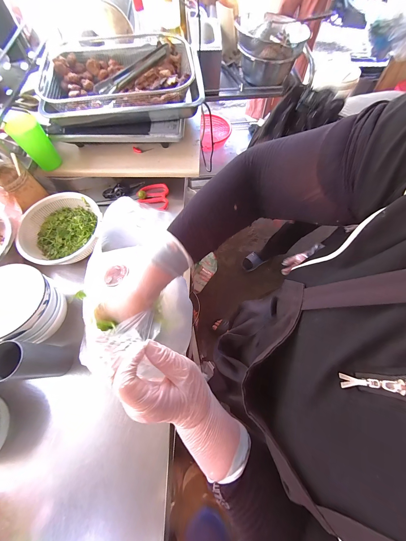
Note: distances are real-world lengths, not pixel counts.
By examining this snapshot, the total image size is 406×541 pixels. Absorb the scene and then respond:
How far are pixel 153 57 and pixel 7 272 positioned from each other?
0.63 meters

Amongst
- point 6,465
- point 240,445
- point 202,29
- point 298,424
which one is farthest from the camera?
point 202,29

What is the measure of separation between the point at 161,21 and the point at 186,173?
1.579 ft

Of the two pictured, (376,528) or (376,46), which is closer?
(376,528)

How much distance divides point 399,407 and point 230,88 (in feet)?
3.84

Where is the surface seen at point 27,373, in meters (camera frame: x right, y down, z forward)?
(-0.293, 0.173, 0.356)

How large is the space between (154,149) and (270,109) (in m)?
1.70

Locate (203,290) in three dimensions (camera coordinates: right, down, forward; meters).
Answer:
(0.001, 0.117, 1.237)

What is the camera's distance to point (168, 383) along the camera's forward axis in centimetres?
21.9

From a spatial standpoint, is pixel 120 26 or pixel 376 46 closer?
pixel 120 26

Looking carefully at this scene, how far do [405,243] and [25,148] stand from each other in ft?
2.40

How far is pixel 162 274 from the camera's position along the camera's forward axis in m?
0.28

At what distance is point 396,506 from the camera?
128 mm

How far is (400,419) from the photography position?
5.38 inches

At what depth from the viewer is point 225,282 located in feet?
4.20

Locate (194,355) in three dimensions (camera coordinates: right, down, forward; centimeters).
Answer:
(-2.8, 27.8, 69.7)

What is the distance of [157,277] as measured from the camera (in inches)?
11.08

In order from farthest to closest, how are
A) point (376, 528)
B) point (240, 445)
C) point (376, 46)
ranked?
point (376, 46) > point (240, 445) > point (376, 528)

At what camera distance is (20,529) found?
1.196 ft

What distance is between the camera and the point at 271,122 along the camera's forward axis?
16.08 inches

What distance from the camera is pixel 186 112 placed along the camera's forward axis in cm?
52.4

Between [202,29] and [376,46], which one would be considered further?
[376,46]

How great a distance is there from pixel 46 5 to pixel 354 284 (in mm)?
1029
